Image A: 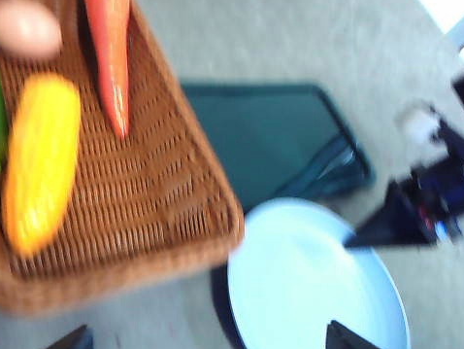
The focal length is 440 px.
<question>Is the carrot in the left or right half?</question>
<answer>left</answer>
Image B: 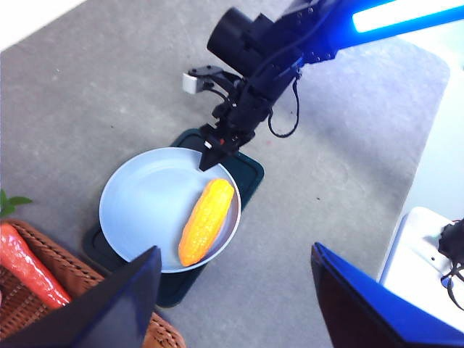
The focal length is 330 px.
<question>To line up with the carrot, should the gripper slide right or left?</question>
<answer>left</answer>
